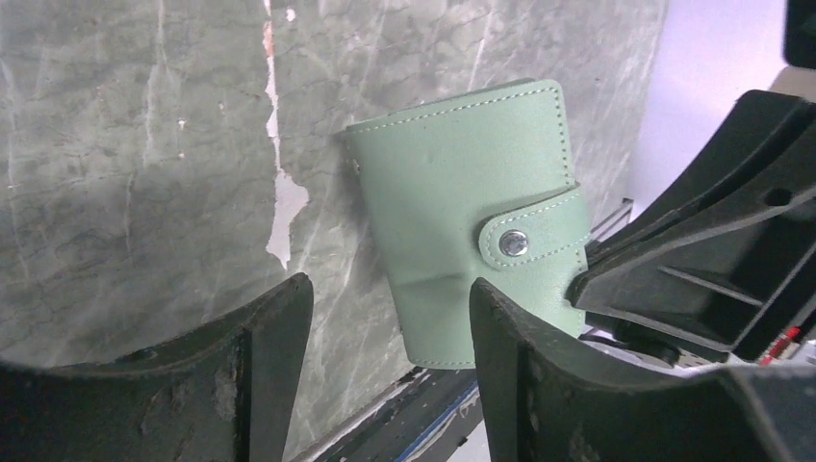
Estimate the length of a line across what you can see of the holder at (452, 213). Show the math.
Physical span ≈ 8.0 cm
Edges: (381, 255), (583, 198)
Apparent span = √((583 - 381)² + (255 - 198)²) = 210 px
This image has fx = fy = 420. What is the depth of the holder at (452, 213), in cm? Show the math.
Distance = focal length · physical span / apparent span = 420 · 8.0 / 210 = 16.0 cm
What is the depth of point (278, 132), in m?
0.15
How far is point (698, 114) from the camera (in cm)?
59.6
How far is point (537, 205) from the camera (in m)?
0.15
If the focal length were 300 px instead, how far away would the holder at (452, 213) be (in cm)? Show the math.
Distance = focal length · physical span / apparent span = 300 · 8.0 / 210 = 11.4 cm
